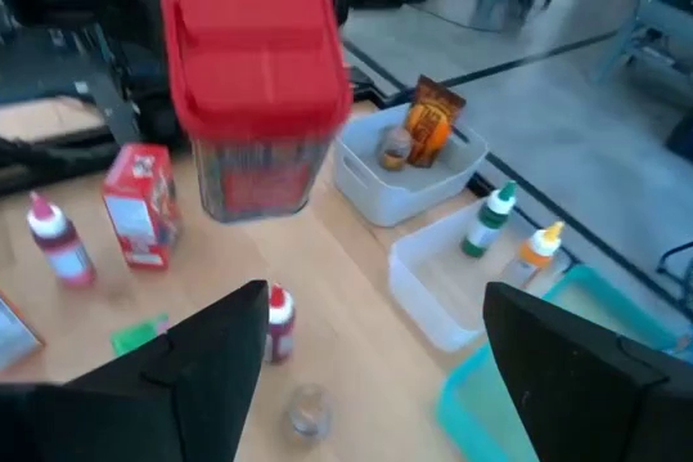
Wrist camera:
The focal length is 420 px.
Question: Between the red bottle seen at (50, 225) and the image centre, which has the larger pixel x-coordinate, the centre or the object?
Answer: the centre

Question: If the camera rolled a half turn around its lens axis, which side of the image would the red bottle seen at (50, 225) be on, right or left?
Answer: right

